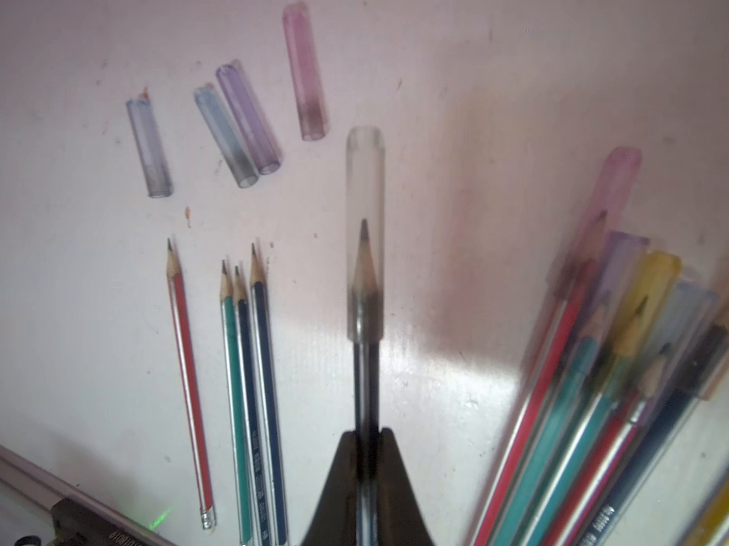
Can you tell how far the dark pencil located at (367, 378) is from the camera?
3.3 inches.
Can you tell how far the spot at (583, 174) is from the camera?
4.0 inches.
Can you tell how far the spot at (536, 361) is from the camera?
4.7 inches.
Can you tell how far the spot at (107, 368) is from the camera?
8.9 inches.
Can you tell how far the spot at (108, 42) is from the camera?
6.8 inches.
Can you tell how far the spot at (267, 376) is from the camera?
6.6 inches.
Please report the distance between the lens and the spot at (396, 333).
5.4 inches.
